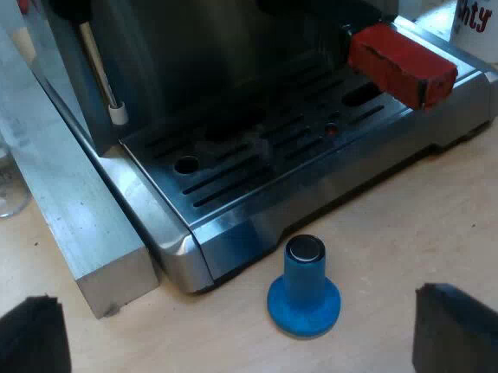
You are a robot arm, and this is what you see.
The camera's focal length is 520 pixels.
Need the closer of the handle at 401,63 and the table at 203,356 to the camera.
The handle is nearer.

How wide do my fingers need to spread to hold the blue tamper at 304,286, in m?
0.046 m

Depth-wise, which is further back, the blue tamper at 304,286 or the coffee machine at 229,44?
That would be the coffee machine.

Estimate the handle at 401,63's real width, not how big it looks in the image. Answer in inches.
About 1.0 in across.

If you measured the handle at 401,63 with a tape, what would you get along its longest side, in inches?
Probably 2.0 in.

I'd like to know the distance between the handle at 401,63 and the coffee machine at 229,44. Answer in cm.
About 22.4 cm.

